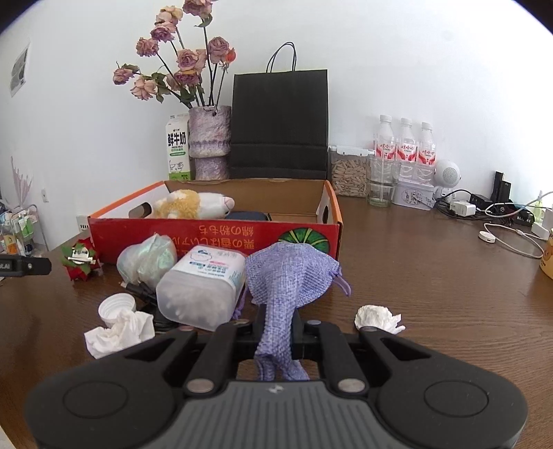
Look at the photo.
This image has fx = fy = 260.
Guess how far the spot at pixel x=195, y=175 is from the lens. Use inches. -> 28.3 inches.
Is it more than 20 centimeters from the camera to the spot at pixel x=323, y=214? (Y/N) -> Y.
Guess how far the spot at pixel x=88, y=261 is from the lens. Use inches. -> 10.6 inches.
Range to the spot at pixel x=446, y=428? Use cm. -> 3.4 centimeters.
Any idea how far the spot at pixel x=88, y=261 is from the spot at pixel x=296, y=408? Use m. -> 0.334 meters.
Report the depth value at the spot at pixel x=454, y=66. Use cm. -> 46.9 centimeters.
